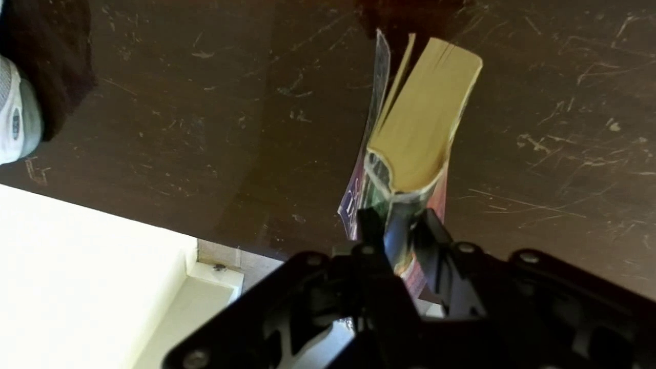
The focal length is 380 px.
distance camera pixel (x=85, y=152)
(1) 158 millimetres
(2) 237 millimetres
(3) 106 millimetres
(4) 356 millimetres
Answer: (4)
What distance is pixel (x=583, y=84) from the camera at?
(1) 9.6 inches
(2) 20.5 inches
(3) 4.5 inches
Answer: (1)
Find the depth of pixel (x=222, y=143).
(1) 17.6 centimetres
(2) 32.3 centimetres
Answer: (2)
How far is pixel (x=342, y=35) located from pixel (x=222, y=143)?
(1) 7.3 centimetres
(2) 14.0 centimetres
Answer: (2)
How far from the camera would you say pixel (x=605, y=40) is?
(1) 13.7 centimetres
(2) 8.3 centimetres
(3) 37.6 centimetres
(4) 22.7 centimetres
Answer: (4)
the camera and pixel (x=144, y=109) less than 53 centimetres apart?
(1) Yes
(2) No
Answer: (1)
